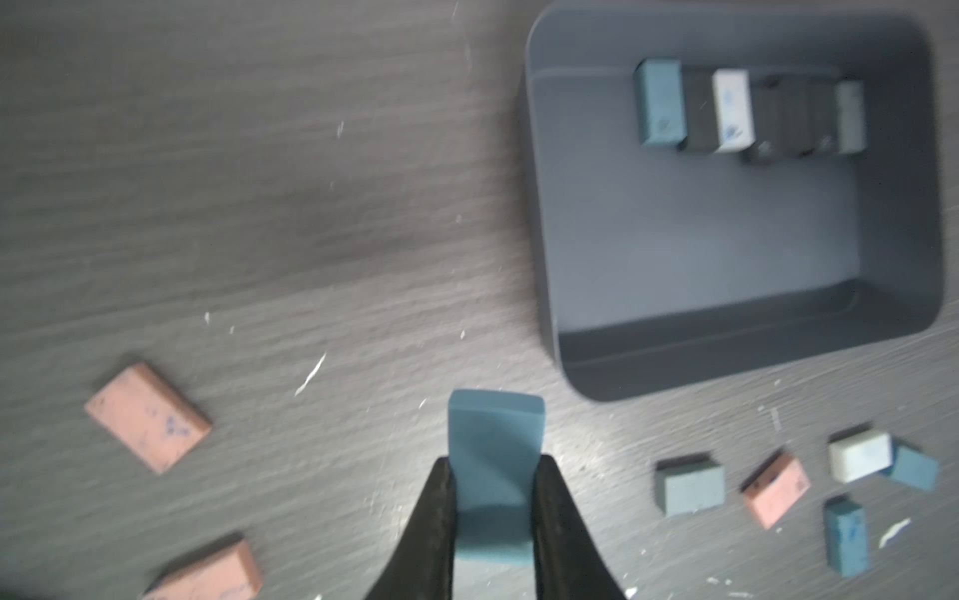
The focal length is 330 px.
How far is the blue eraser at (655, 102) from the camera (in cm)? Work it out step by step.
True size ≈ 2.9 cm
Opposite edges: (637, 105), (683, 100)
Size in pixels = √((683 − 637)² + (105 − 100)²) = 46 px
Depth = focal length × true size ÷ size in pixels = 330 × 2.9 ÷ 46 = 20.8 cm
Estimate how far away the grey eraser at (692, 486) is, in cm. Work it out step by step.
True size ≈ 4.8 cm
Opposite edges: (655, 494), (724, 481)
Size in pixels = √((724 − 655)² + (494 − 481)²) = 70 px
Depth = focal length × true size ÷ size in pixels = 330 × 4.8 ÷ 70 = 22.6 cm
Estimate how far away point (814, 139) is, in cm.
23.1
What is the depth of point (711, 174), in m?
0.226
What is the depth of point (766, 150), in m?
0.223
